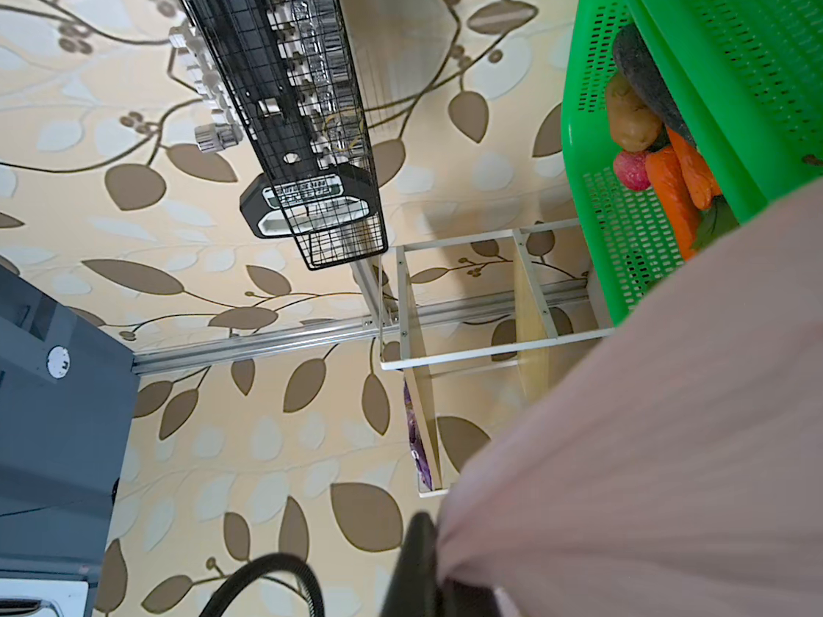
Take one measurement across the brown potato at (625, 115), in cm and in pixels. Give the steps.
True span ~ 6.9 cm
Endpoints: (605, 92), (650, 145)
Span in pixels = sqrt((650 - 605)**2 + (145 - 92)**2) = 70 px
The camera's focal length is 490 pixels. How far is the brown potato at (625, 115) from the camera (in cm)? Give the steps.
Depth = focal length * true span / span in pixels = 490 * 6.9 / 70 = 48.3 cm
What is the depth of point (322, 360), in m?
1.011
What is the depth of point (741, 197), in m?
0.277
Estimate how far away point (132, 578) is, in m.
0.837
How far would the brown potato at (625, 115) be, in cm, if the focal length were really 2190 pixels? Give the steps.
Depth = focal length * true span / span in pixels = 2190 * 6.9 / 70 = 215.9 cm
